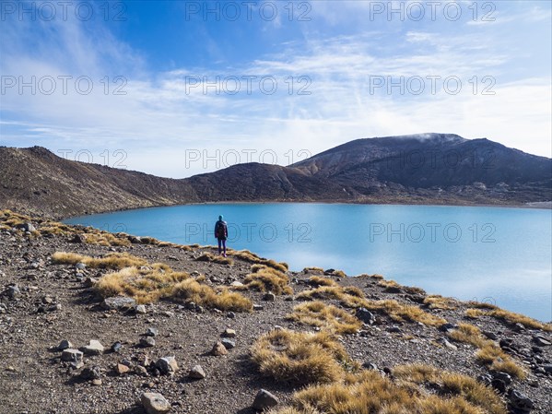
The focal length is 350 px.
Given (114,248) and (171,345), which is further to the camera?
(114,248)

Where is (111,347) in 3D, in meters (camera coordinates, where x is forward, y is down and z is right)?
(6.09, 2.44, -2.87)

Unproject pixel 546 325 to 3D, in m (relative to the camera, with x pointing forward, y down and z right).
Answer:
(12.73, 4.33, 9.84)

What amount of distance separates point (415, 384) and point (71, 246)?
1539cm

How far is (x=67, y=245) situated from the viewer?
52.2 feet

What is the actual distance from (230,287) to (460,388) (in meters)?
7.92

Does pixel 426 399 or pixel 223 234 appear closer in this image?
pixel 426 399

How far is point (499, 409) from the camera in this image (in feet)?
17.4

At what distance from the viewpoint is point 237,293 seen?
1060cm

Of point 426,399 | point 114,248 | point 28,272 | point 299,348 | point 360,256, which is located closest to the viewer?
point 426,399

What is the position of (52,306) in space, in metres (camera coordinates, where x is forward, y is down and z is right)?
(7.59, 2.17, -4.86)

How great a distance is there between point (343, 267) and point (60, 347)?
24.4 metres

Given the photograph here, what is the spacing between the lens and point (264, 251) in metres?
35.0

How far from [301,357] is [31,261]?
10.2 meters

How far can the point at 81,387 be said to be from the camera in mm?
4780

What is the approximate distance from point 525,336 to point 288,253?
80.4 ft

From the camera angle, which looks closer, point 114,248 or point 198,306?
point 198,306

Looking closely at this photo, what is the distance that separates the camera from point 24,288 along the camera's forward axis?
8530mm

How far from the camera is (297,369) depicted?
5.54 metres

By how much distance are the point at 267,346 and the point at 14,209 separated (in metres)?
78.1

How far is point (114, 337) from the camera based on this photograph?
6.58 meters

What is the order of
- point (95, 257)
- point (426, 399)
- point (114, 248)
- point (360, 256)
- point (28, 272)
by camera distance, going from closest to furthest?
point (426, 399) → point (28, 272) → point (95, 257) → point (114, 248) → point (360, 256)

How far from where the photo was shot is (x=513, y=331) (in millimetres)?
11624
